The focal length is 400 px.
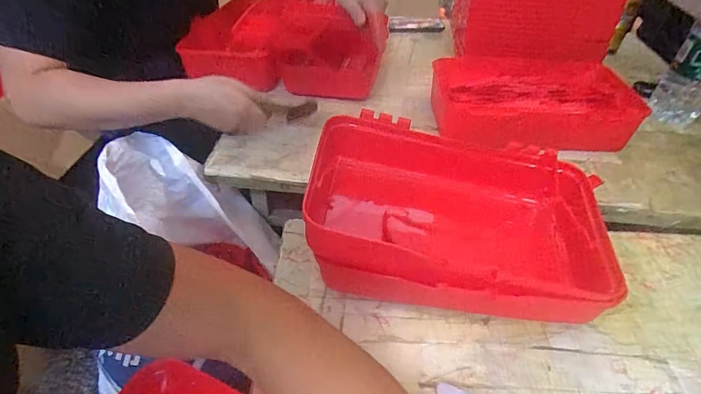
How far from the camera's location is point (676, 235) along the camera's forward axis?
0.61 m

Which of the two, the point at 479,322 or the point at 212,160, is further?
the point at 212,160

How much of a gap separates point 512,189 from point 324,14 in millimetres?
468

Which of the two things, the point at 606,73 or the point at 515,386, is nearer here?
the point at 515,386

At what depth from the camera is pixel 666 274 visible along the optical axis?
1.823 feet

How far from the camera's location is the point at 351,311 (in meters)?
0.50

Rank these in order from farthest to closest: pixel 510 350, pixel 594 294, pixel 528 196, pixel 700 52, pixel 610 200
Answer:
1. pixel 700 52
2. pixel 610 200
3. pixel 528 196
4. pixel 510 350
5. pixel 594 294

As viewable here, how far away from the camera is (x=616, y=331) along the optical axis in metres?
0.49

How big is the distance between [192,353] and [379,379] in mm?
132

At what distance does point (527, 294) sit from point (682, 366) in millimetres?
213

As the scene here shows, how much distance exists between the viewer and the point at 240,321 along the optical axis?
290 millimetres

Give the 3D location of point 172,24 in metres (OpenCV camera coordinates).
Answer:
(-0.371, -0.361, 0.842)

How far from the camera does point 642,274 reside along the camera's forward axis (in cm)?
55.1

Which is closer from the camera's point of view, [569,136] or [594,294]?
[594,294]

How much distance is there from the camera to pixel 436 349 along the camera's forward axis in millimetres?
465

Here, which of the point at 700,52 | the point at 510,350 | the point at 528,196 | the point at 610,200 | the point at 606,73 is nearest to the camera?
the point at 510,350

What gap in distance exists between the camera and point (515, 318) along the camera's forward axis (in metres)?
0.49

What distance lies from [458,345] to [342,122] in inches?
12.31

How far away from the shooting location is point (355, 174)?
22.58 inches

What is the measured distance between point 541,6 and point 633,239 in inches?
23.28

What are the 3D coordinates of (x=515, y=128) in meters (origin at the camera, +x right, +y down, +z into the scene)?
(0.282, -0.117, 0.688)

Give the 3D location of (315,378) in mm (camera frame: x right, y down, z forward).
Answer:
(-25, 127, 281)

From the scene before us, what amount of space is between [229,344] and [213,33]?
0.78 metres
